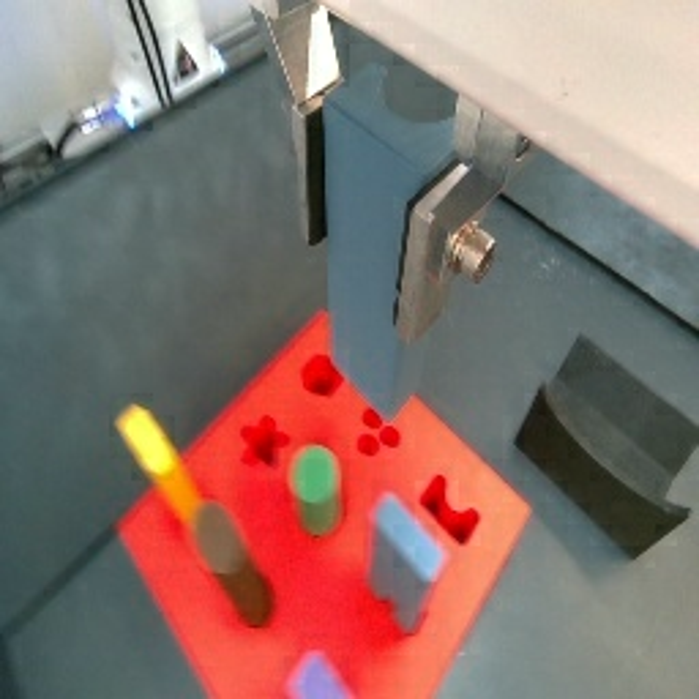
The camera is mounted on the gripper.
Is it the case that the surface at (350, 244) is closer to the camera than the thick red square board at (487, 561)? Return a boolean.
True
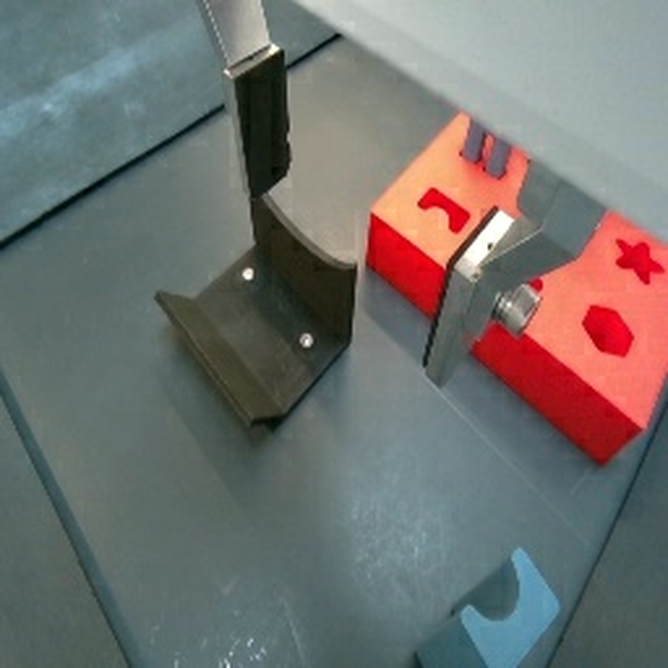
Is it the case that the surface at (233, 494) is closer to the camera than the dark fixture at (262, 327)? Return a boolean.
True
